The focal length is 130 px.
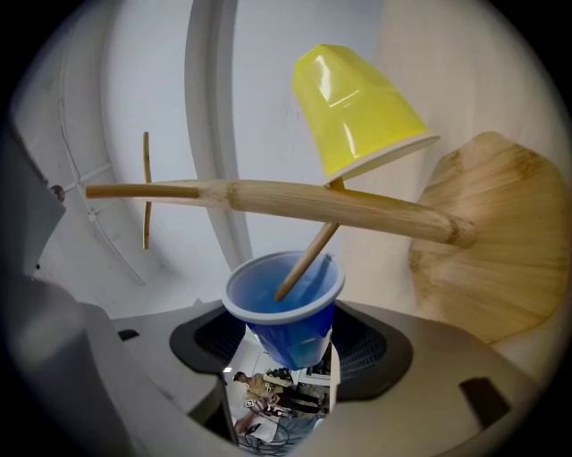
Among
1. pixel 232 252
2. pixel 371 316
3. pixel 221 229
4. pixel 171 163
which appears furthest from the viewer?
pixel 232 252

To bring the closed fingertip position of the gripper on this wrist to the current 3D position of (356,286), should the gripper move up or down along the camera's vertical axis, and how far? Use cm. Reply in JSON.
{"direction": "down", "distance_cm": 9.3}

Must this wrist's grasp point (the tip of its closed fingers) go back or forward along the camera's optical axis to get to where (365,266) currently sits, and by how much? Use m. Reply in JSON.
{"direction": "forward", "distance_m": 0.176}

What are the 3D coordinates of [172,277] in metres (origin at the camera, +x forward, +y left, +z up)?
(1.664, 1.777, -0.727)

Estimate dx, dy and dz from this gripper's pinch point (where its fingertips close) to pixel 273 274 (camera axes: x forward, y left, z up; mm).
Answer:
(5, 4, 15)

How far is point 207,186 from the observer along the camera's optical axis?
0.080m

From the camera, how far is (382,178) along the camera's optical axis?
0.789 feet

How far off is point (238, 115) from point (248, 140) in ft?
0.450

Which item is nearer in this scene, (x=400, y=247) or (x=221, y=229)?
(x=400, y=247)

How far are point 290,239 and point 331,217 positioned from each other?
845mm

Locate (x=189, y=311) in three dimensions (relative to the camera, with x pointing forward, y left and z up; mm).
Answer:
(65, 59, -50)

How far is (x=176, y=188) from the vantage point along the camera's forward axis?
0.236 ft

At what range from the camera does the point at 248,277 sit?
102 mm

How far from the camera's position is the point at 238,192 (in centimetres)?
7.7

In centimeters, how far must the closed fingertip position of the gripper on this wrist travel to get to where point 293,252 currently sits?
3.7

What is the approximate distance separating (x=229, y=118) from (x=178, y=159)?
13.65 inches

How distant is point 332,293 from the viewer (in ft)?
0.223

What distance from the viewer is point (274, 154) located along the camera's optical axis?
0.609 m

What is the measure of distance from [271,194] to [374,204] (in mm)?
56

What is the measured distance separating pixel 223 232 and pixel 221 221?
3.44 inches

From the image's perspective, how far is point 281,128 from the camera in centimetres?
52.8

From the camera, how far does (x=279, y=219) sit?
2.737 feet

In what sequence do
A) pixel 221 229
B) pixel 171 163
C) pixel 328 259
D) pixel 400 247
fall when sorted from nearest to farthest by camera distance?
pixel 328 259, pixel 400 247, pixel 171 163, pixel 221 229

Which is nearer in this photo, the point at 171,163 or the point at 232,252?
the point at 171,163

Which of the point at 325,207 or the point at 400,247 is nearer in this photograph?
the point at 325,207

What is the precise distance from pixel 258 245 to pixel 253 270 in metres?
0.949

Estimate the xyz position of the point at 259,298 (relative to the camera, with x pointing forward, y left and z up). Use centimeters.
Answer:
(10.3, 2.2, -5.6)
